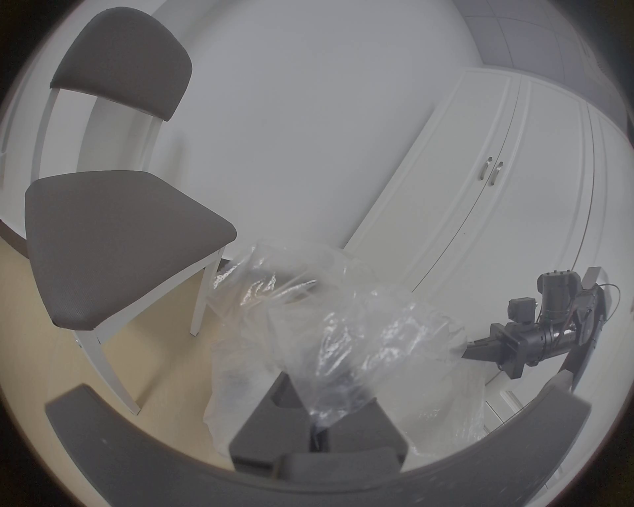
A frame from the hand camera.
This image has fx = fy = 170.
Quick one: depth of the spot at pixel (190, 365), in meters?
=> 0.398
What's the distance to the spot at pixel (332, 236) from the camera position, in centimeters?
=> 107.6
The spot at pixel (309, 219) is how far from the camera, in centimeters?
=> 92.7
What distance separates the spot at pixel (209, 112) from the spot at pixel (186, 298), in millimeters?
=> 734
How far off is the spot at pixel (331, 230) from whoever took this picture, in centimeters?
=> 104.3
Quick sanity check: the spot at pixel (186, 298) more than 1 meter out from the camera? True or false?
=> false
